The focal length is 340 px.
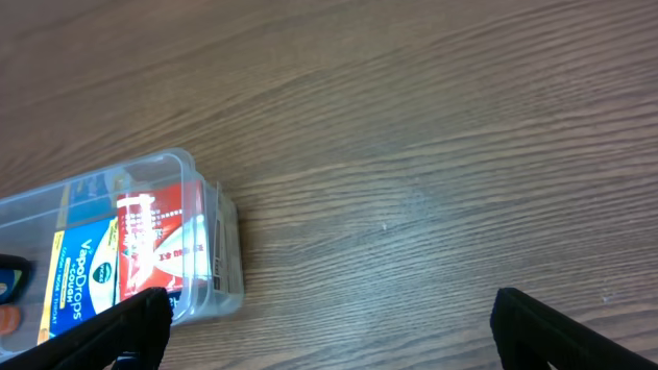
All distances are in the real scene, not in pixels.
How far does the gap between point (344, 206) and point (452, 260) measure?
10.5 centimetres

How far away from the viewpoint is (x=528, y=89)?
31.8cm

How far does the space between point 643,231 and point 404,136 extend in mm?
200

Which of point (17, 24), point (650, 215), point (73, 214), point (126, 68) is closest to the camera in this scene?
point (650, 215)

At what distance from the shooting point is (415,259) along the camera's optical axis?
29.0cm

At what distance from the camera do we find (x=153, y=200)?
0.923 ft

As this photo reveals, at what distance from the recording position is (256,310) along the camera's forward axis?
0.307 m

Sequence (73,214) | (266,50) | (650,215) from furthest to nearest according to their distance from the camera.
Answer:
(266,50) → (73,214) → (650,215)

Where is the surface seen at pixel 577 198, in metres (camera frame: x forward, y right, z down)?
(0.275, 0.203, 0.011)

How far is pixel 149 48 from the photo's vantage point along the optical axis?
1.557 feet

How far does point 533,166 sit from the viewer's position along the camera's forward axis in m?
0.292

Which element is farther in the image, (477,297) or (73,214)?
(73,214)

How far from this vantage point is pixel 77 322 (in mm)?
306

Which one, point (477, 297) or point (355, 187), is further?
point (355, 187)

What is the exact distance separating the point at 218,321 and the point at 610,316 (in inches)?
12.37

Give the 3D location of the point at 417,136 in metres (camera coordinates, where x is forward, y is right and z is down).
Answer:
(0.328, 0.086, -0.048)

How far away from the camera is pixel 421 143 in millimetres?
325

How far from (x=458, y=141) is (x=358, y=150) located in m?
0.095

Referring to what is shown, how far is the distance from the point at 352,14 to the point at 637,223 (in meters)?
0.346

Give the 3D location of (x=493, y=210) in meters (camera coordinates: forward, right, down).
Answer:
(0.288, 0.140, 0.021)

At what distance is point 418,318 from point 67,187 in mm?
315

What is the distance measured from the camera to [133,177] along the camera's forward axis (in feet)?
0.942

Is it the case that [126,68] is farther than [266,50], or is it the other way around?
[126,68]
